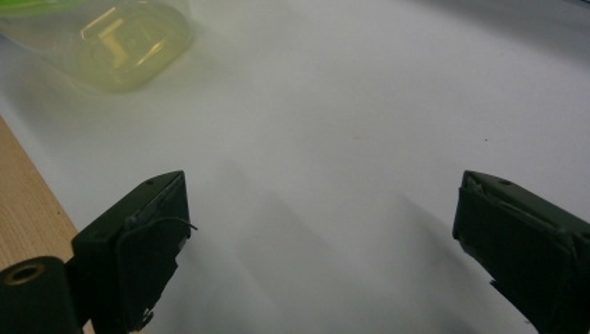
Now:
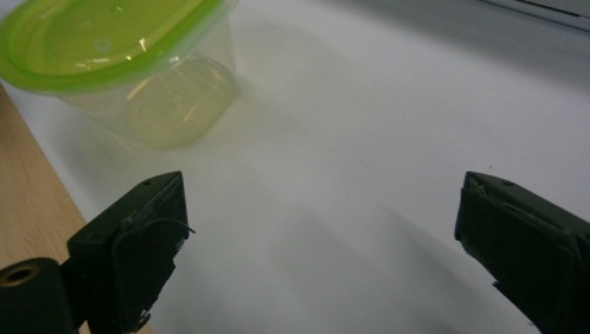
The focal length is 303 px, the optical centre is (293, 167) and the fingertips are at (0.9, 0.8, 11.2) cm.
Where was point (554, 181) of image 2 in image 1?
[552, 157]
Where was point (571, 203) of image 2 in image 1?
[571, 183]
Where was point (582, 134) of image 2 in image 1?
[581, 109]
